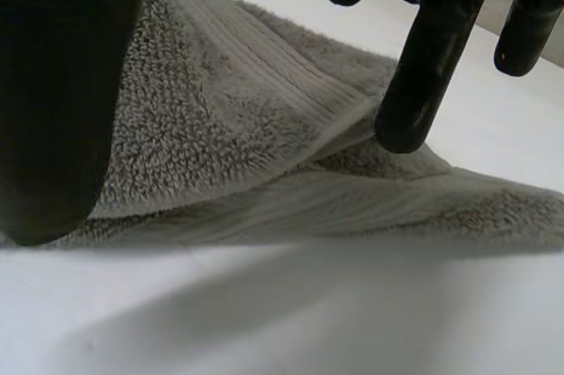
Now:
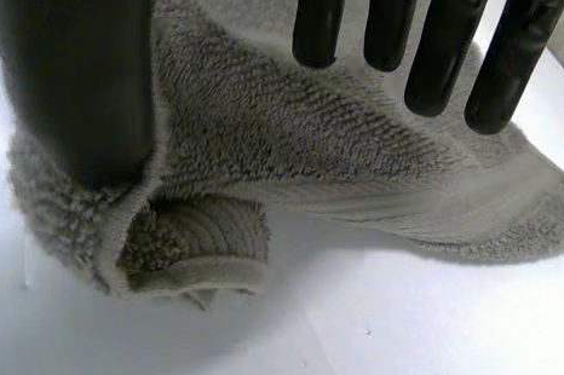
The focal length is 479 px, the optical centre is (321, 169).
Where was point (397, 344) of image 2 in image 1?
out of view
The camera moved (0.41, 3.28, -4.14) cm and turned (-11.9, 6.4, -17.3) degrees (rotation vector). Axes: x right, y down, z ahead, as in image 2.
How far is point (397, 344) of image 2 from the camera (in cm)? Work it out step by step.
In image 1: out of view, so can't triangulate
Depth by eye ≈ 18.6 cm
